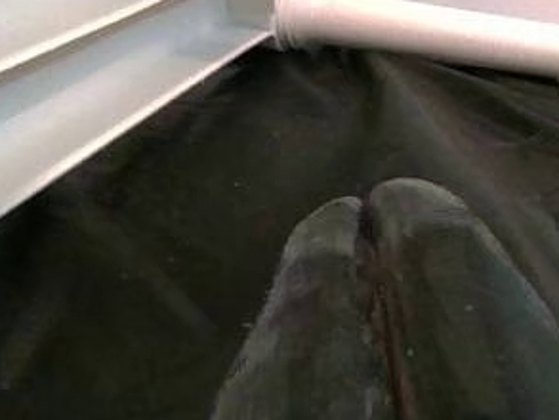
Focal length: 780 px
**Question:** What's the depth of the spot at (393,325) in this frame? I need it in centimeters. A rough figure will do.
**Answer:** 7cm

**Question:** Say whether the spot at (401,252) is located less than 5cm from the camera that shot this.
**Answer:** no

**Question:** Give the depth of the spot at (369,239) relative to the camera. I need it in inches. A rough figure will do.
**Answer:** 3in

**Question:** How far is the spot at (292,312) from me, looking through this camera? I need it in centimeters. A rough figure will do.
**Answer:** 7cm

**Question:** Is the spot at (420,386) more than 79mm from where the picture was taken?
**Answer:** no

